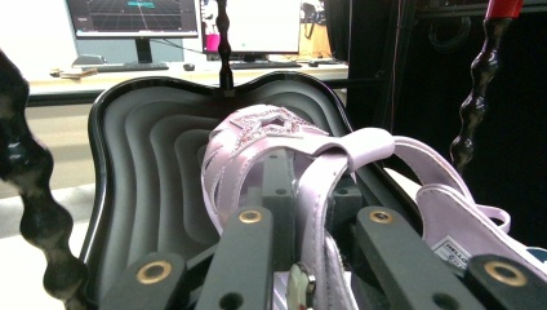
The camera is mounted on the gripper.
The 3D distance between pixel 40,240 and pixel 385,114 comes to sixty inches.
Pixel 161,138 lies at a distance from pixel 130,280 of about ten inches.
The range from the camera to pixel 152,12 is fifty-eight inches.
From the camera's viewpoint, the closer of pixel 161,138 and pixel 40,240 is pixel 40,240.
